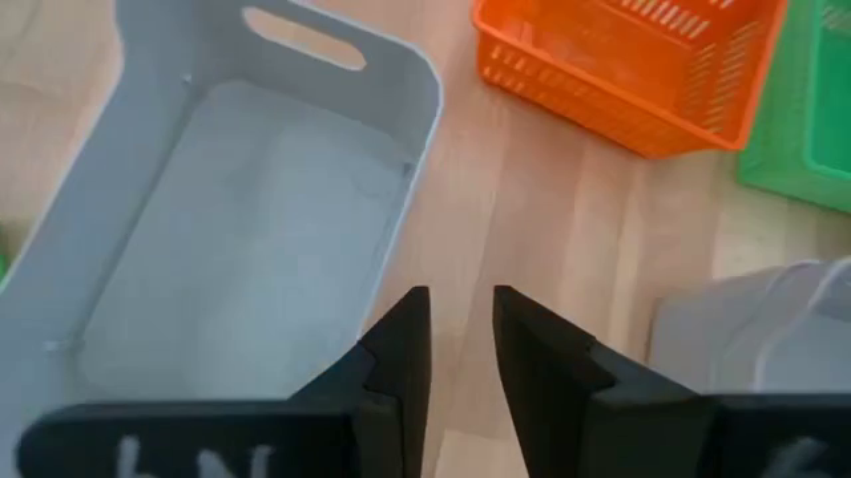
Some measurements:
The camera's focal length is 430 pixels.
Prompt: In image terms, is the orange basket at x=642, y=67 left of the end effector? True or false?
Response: False

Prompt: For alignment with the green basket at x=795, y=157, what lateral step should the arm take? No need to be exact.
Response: Right 20cm

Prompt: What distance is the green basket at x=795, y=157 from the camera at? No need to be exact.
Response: Approximately 24cm

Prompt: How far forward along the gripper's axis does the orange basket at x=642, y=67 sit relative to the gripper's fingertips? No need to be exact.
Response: Approximately 20cm

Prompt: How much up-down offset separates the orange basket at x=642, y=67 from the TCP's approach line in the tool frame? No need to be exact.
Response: Up 6cm

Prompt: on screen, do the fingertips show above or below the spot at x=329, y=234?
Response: Below

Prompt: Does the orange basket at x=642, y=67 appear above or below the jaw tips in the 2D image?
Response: Above

